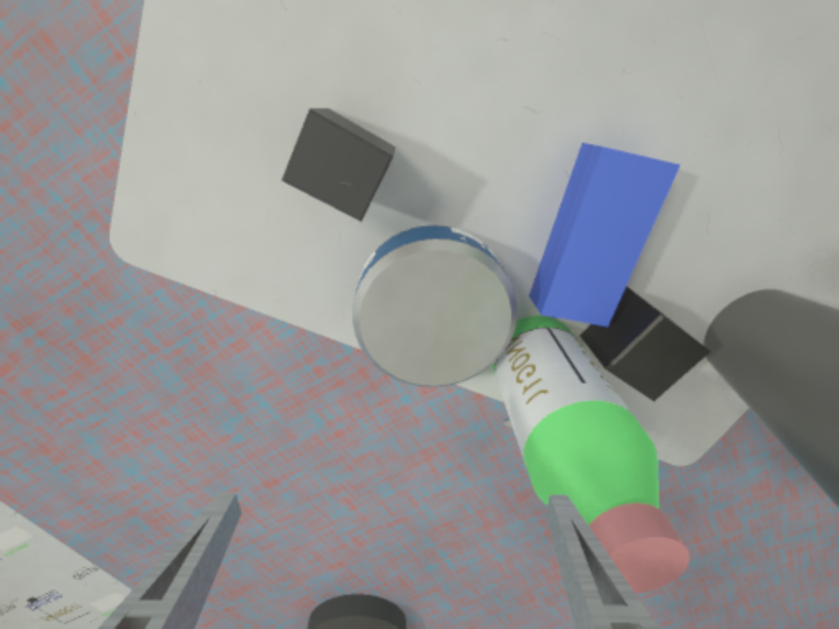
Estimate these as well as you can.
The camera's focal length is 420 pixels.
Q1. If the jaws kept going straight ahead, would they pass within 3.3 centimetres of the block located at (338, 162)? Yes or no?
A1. No

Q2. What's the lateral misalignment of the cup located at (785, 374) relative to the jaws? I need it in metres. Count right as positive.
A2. 0.181

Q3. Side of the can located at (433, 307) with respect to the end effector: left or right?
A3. right

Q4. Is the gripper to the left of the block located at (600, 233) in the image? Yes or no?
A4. Yes

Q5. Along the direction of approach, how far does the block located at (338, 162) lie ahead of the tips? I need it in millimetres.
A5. 100

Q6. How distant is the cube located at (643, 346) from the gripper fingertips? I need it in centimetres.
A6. 16.7

